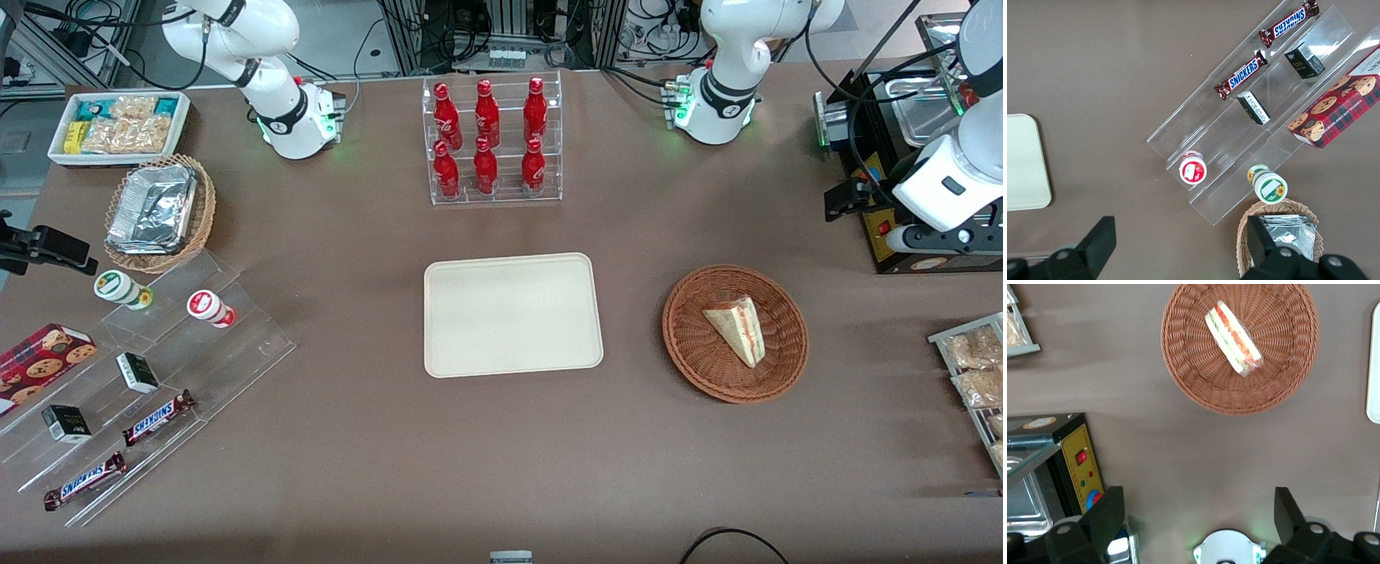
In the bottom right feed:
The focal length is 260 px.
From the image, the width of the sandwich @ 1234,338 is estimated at 51 mm.
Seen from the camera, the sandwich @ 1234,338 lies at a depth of 434 mm.
